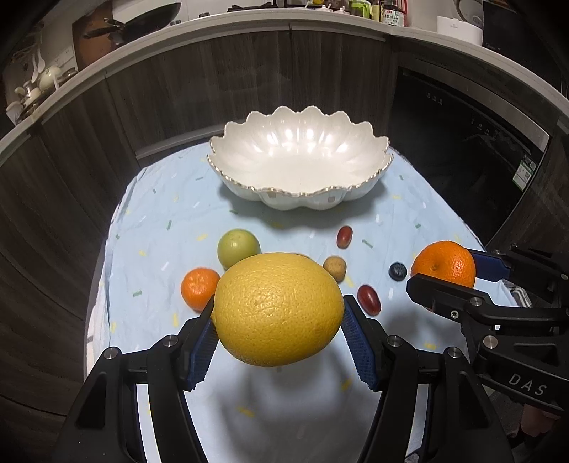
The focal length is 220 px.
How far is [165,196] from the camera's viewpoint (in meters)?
0.335

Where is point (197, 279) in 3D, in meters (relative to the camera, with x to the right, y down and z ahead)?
(-0.082, 0.036, 0.201)

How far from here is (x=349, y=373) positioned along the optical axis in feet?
0.546

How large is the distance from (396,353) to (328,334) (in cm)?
3.0

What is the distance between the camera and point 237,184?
9.52 inches

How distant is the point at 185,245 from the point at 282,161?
0.222 m

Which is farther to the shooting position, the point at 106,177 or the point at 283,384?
the point at 106,177

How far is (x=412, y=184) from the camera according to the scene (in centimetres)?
31.6

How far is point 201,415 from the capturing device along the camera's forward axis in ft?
0.470

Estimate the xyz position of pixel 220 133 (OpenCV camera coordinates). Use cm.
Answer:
(-20.7, -37.0, 65.8)

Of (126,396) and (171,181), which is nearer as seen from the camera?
(126,396)

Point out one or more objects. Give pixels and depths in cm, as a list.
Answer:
- large yellow citrus (277, 308): 7.5 cm
- small tangerine (199, 292): 19.5 cm
- pale blue tablecloth (149, 249): 26.4 cm
- white scalloped bowl (373, 156): 31.4 cm

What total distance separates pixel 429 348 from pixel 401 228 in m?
0.163

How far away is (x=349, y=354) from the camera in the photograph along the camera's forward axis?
0.178 metres

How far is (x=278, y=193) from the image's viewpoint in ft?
0.733

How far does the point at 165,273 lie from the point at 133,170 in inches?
25.95

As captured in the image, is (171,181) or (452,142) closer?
(171,181)

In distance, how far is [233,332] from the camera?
0.242 feet
